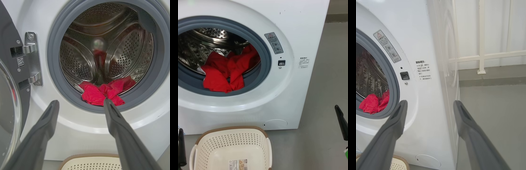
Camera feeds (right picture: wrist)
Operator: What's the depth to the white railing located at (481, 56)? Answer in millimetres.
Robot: 979 millimetres
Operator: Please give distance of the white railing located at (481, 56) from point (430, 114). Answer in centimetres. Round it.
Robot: 81 centimetres
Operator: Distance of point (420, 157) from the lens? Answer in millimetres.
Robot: 442 millimetres
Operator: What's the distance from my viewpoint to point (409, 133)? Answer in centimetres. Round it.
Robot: 38 centimetres
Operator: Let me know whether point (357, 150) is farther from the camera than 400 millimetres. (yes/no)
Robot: yes
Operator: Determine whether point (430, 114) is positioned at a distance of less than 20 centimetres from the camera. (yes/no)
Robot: no
